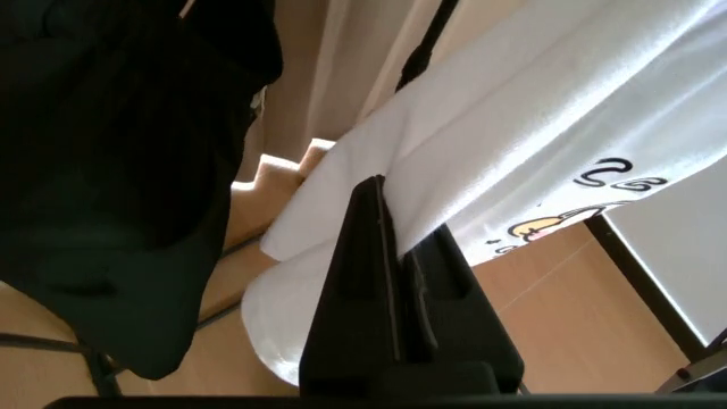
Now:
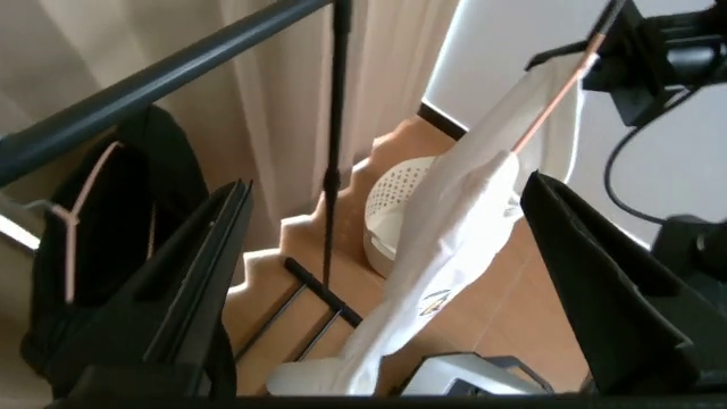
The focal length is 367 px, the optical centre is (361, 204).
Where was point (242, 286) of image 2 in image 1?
[249, 186]
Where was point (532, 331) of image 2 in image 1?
[525, 346]
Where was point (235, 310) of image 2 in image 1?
[236, 207]
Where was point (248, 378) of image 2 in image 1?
[223, 281]
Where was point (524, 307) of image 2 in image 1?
[525, 320]
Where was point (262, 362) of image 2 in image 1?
[243, 271]
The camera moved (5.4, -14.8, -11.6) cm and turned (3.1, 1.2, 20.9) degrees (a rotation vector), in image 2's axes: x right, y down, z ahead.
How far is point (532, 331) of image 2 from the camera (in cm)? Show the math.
In image 1: (525, 346)
Lens distortion: small
Without the rotation = (525, 346) rotated by (-3.1, -1.2, -20.9) degrees = (562, 300)
Parallax in y = 300 − 331 = -31 px
Pixels from centre = 300 − 204 = 96 px
Depth = (focal length × move down − pixels from centre × move ahead) ÷ parallax = (367 × (-14.8) − 96 × (-11.6)) ÷ (-31) = (-5431.6 − (-1113.6)) ÷ (-31) = -4318 ÷ (-31) = 139.3 cm
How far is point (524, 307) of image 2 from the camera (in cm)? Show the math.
In image 1: (525, 320)
Lens distortion: small
Without the rotation = (525, 320) rotated by (-3.1, -1.2, -20.9) degrees = (552, 275)
Parallax in y = 275 − 307 = -32 px
Pixels from centre = 275 − 204 = 71 px
Depth = (focal length × move down − pixels from centre × move ahead) ÷ parallax = (367 × (-14.8) − 71 × (-11.6)) ÷ (-32) = (-5431.6 − (-823.6)) ÷ (-32) = -4608 ÷ (-32) = 144.0 cm
